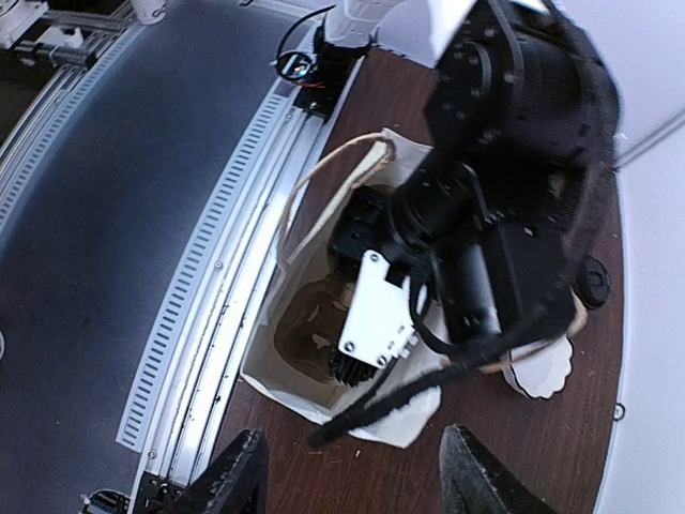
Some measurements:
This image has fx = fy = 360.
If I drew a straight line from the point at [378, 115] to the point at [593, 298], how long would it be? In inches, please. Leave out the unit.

18.6

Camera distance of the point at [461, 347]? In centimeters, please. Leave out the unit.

15.9

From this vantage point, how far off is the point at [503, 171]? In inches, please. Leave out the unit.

6.2

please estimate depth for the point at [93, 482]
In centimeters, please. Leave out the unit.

33.7

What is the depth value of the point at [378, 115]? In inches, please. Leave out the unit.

24.3

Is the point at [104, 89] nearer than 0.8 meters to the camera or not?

Yes.

